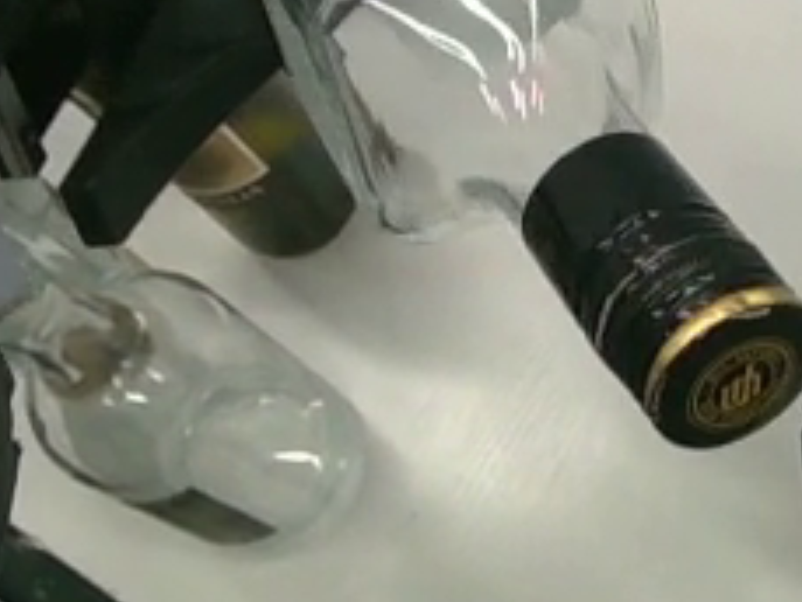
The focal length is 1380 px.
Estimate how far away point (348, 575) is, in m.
0.623
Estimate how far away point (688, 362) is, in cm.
19.3
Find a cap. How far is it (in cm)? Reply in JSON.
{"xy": [677, 288], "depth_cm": 19.6}
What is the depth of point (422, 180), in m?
0.257
